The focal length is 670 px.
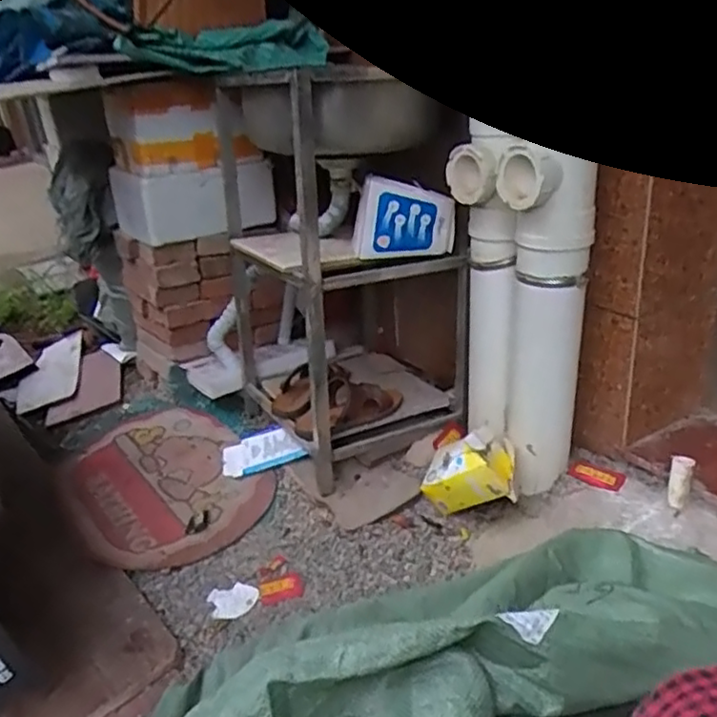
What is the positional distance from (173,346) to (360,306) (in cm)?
46.3

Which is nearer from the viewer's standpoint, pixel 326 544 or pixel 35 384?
pixel 326 544

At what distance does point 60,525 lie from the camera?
108.9cm

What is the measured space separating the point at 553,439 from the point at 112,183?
1.12 meters

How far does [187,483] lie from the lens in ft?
4.51

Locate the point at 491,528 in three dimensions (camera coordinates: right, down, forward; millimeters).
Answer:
(229, 293, 1148)

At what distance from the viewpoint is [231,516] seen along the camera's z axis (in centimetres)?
124.1

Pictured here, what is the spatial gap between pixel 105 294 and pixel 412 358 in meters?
0.91

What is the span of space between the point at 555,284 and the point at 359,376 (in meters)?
0.63

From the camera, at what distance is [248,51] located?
1.30 meters

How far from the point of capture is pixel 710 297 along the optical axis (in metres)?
1.14

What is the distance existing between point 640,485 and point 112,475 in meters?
1.03

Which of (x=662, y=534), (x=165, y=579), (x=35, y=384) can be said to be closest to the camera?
(x=662, y=534)

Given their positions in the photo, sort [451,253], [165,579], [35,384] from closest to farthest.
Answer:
1. [165,579]
2. [451,253]
3. [35,384]

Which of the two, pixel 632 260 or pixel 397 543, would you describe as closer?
pixel 632 260

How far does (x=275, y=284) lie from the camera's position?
5.453ft

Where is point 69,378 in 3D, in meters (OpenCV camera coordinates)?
(-0.770, 0.052, 1.776)

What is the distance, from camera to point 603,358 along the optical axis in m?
1.12

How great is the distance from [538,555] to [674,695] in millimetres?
440

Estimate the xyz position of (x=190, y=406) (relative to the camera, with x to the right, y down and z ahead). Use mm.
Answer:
(-401, 115, 1592)

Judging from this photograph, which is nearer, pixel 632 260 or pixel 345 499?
pixel 632 260

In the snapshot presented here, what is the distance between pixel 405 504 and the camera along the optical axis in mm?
1201

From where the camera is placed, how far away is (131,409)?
161.5 centimetres
